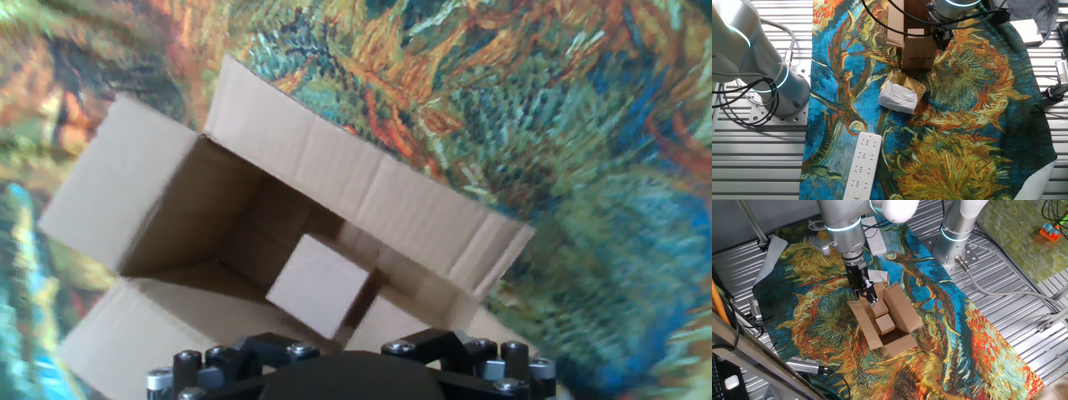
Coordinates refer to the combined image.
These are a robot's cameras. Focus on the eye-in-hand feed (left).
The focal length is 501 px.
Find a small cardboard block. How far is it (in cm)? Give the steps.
Pixel: (320, 285)
Edges: (298, 319), (338, 253)
Size in pixels = sqrt((338 - 298)^2 + (319 - 253)^2) = 77 px
Actual size: about 5.8 cm
Depth = focal length * actual size / size in pixels = 501 * 5.8 / 77 = 37.7 cm
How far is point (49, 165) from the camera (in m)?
0.490
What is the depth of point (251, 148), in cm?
30.7
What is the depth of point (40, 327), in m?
0.478
